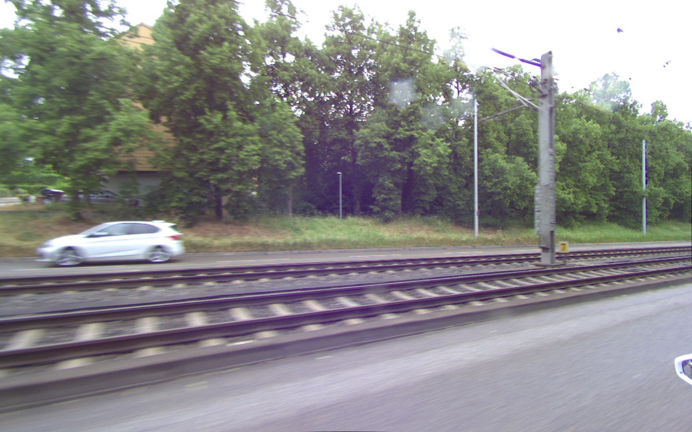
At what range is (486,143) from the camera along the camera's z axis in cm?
3007

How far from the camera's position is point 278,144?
20.5 m

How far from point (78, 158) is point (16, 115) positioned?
3.61m

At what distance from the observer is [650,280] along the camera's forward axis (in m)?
8.60

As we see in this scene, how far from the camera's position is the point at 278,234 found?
20.2 meters

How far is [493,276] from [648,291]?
3.16 meters

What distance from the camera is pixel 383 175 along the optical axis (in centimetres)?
2630

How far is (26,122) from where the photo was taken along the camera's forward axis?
14.6 m

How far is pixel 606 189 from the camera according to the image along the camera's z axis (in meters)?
40.8

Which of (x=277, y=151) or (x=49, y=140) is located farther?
(x=277, y=151)

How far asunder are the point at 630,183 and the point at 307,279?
48130mm

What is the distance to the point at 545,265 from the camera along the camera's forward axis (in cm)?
1229

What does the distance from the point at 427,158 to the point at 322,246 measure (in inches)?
374

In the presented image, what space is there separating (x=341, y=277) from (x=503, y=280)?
4.09 m

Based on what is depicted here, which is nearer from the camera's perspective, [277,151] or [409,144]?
[277,151]

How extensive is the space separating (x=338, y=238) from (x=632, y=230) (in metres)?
37.6

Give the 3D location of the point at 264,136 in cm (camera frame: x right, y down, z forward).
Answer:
(-503, -468, 2117)

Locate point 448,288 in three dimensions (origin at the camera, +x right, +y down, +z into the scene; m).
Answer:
(2.20, 1.47, 7.80)

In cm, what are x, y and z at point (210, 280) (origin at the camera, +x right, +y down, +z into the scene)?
(-325, 140, 836)

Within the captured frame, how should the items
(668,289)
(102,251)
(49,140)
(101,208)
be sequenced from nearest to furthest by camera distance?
(668,289) < (102,251) < (49,140) < (101,208)

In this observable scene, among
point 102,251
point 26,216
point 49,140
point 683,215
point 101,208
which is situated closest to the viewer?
point 102,251

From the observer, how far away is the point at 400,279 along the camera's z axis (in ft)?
29.1

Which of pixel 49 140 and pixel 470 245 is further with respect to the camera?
pixel 470 245
